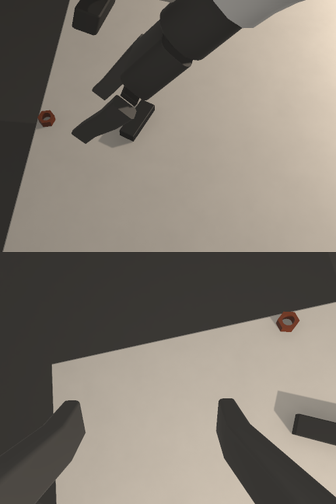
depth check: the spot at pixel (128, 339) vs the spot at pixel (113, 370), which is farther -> the spot at pixel (128, 339)
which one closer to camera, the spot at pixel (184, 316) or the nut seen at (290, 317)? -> the nut seen at (290, 317)
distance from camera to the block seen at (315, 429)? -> 0.32 m
